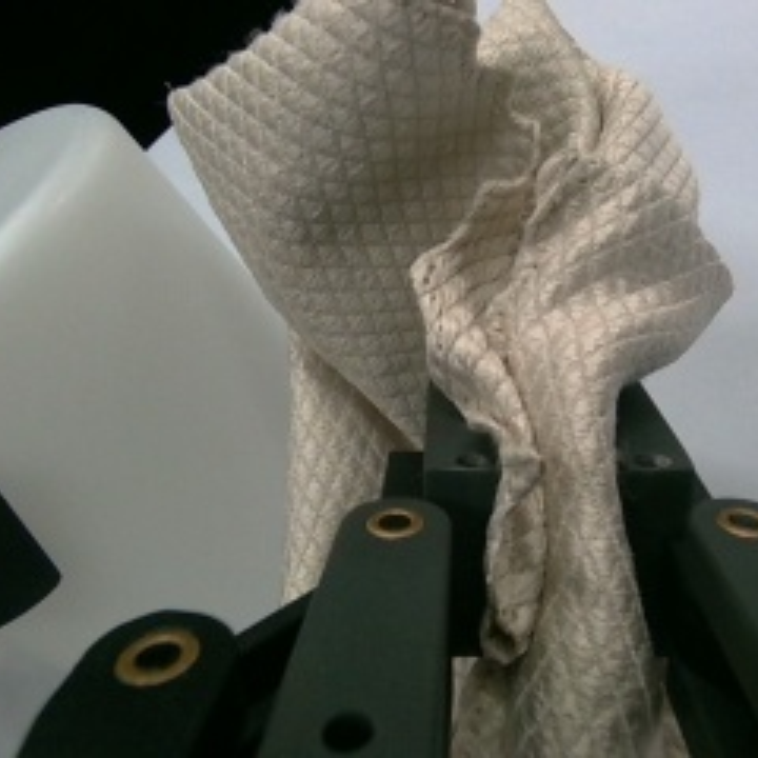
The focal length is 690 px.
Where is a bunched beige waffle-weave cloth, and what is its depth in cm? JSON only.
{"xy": [500, 270], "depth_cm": 9.1}
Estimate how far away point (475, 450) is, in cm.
8.2
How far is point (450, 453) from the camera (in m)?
0.081
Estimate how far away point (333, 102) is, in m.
0.083
